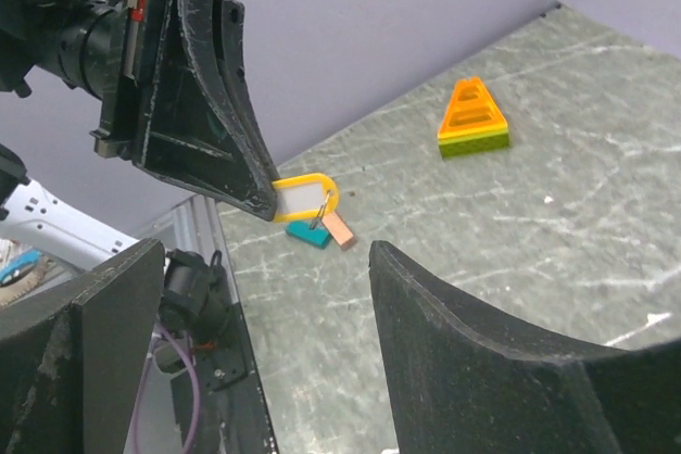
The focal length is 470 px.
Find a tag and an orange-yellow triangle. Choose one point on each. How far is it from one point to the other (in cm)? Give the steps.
Tag: pixel (305, 197), depth ≈ 24.3 cm
Orange-yellow triangle: pixel (473, 120), depth ≈ 69.7 cm
Gap across the image ≈ 29.2 cm
Depth gap = 69.7 − 24.3 = 45.4 cm
Total distance = √(gap across the image² + depth gap²) = √(29.2² + 45.4²) = 54.0 cm
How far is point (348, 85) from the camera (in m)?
0.845
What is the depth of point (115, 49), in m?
0.241
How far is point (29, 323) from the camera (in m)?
0.081
